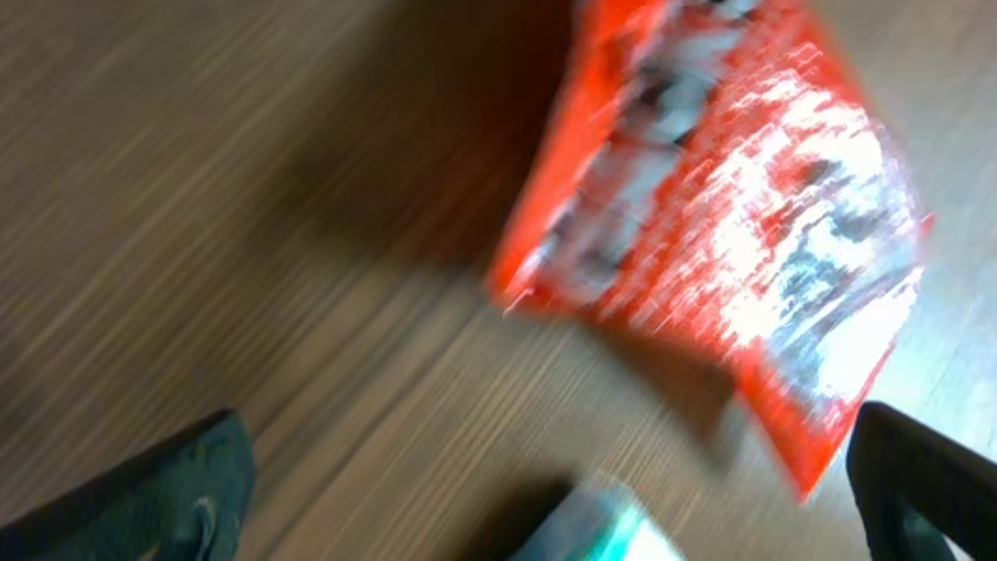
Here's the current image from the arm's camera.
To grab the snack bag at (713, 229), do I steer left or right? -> right
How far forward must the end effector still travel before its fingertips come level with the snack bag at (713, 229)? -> roughly 5.6 centimeters
